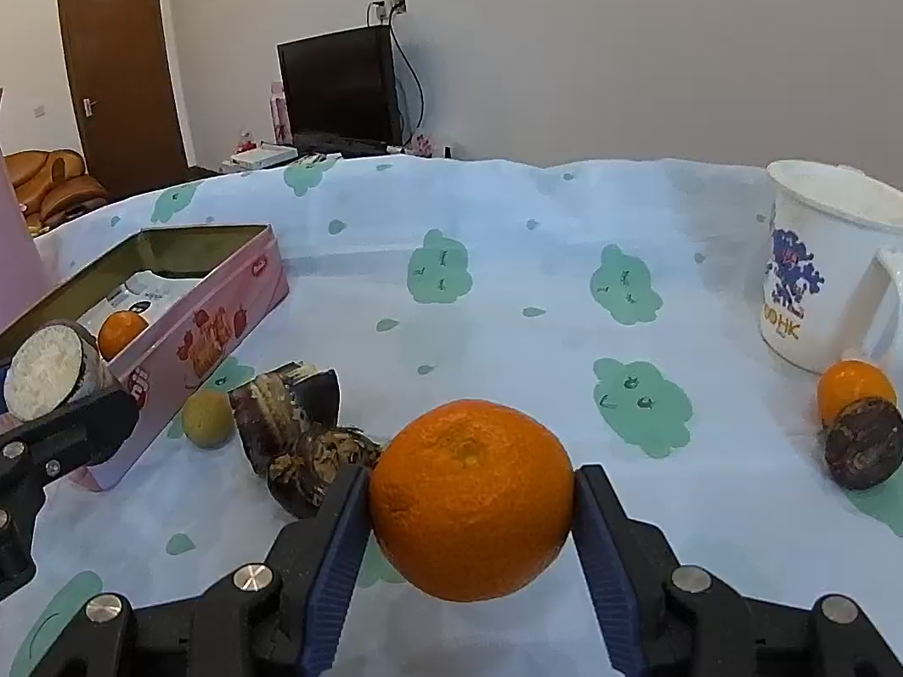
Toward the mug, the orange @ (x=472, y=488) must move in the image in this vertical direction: up.
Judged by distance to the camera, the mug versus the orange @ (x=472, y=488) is farther.
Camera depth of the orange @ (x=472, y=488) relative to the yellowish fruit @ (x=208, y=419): closer.
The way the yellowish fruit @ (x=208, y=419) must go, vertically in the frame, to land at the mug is up.
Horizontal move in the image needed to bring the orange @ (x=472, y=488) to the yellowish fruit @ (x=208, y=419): left.
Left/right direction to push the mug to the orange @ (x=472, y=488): left.
